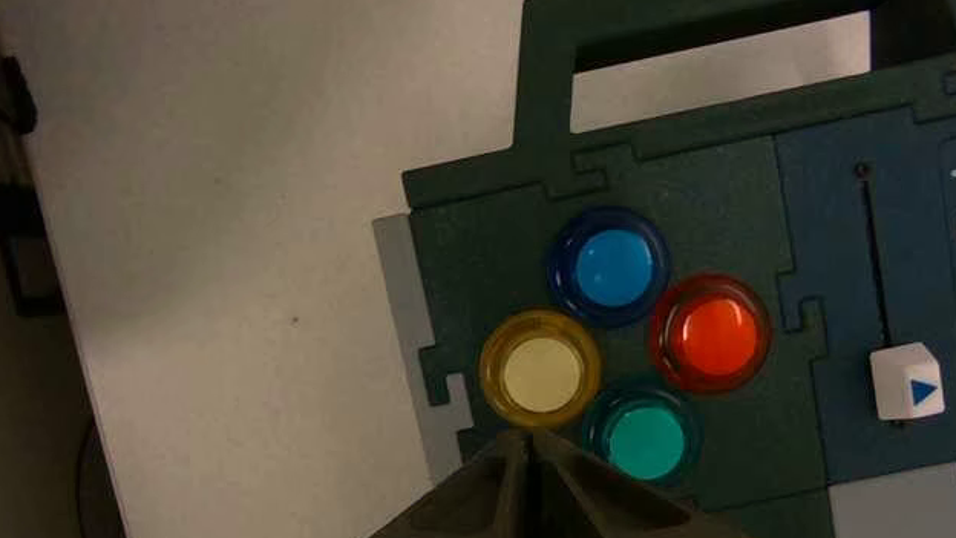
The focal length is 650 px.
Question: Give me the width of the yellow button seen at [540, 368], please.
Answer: 3.3 centimetres

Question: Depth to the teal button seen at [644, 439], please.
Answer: 17.3 centimetres

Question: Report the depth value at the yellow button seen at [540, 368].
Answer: 17.3 centimetres

